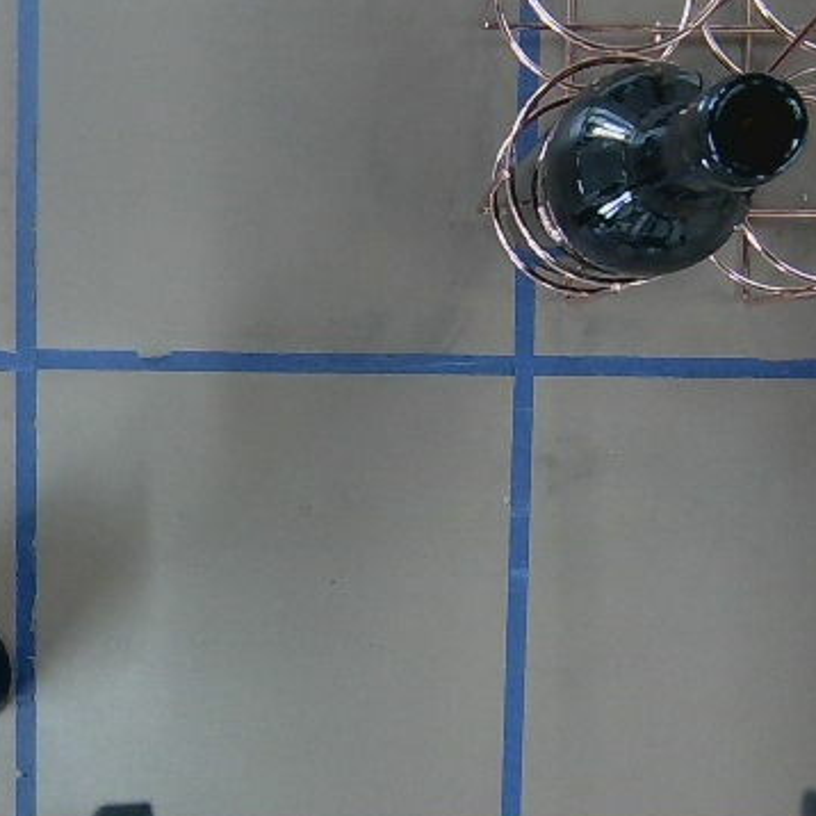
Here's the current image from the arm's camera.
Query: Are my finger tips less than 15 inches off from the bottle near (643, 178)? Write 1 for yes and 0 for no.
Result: 1
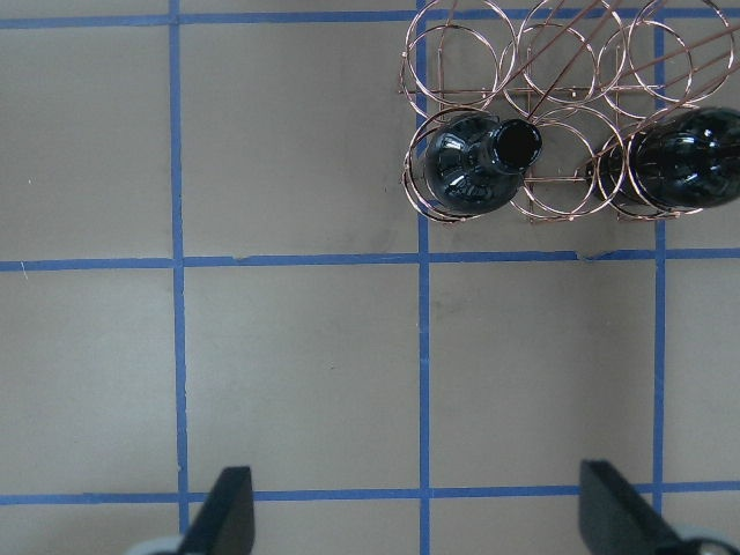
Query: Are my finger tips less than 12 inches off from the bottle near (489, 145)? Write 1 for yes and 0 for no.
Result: 1
